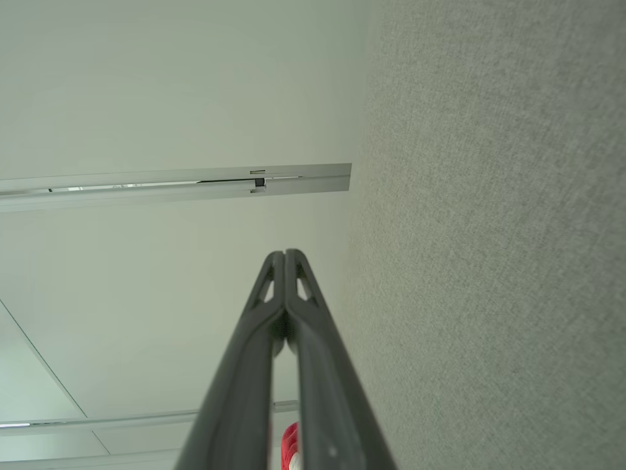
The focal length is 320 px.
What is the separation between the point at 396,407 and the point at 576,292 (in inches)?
8.37

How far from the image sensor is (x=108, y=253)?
2.594 ft

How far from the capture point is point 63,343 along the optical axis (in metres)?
0.947

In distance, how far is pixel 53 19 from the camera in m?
0.503

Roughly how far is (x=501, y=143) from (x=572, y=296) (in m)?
0.077

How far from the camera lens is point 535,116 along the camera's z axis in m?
0.149

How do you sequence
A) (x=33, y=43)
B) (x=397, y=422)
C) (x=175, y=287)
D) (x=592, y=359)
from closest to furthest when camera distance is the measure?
(x=592, y=359)
(x=397, y=422)
(x=33, y=43)
(x=175, y=287)

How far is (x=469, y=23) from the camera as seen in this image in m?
0.184

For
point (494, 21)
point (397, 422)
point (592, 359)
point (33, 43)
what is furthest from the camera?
point (33, 43)

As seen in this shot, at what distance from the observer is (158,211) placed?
752 millimetres

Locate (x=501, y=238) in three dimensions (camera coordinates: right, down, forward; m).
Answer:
(0.094, 0.002, 0.172)

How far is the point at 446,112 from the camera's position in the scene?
209mm

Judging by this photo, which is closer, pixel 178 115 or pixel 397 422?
pixel 397 422

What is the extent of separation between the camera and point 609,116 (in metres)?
0.121

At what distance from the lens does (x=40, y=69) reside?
0.539 meters

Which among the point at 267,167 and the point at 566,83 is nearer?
the point at 566,83

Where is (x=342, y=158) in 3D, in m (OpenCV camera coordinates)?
(0.066, -0.176, 0.755)

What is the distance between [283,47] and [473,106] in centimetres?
52.3

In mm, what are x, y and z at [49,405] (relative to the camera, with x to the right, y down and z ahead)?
(-1003, 657, 1102)

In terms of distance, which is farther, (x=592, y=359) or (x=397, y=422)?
(x=397, y=422)

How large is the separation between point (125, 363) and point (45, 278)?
42.2 cm

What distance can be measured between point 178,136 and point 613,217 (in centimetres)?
69.5

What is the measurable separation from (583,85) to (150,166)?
2.399 ft
